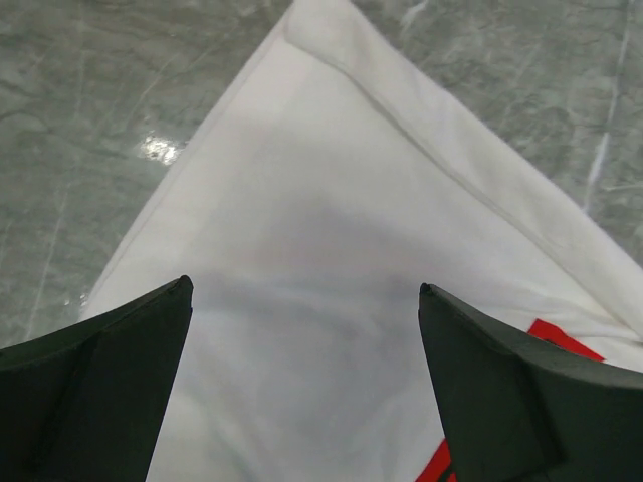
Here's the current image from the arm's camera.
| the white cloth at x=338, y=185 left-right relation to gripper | right |
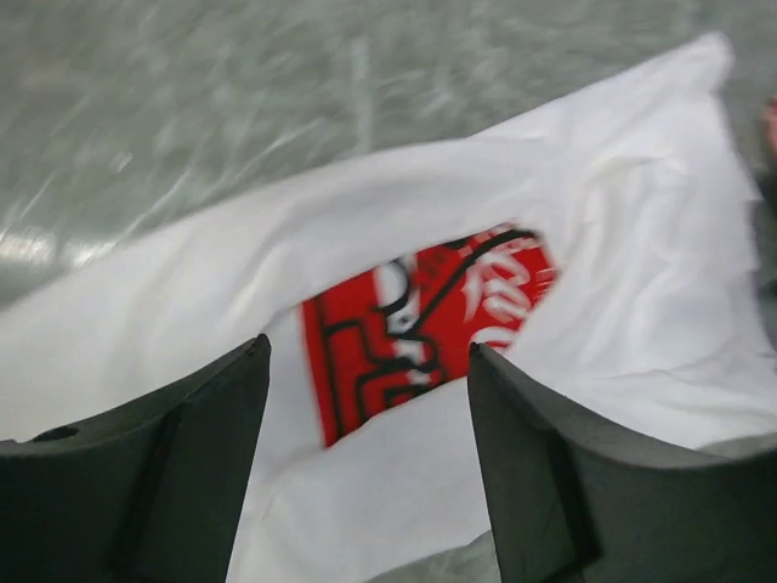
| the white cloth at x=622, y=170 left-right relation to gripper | right |
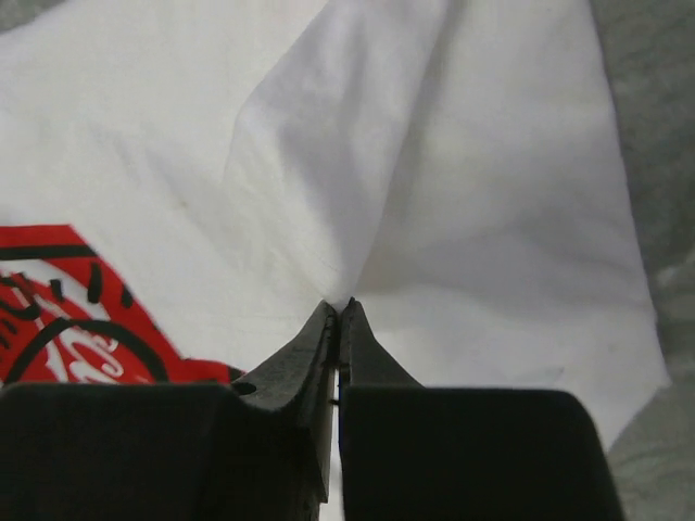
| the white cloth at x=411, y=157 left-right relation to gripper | right |
